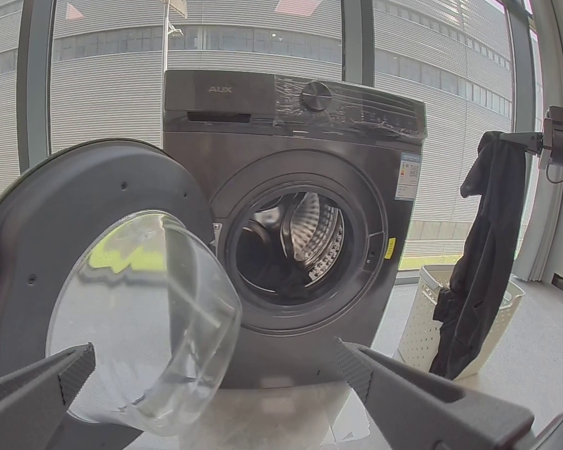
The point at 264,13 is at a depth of 37.0 inches.
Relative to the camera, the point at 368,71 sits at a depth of 40.2 inches.
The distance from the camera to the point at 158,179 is 11.1 inches.
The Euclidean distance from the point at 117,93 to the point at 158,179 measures 38.2 inches.
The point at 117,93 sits 34.8 inches from the camera.
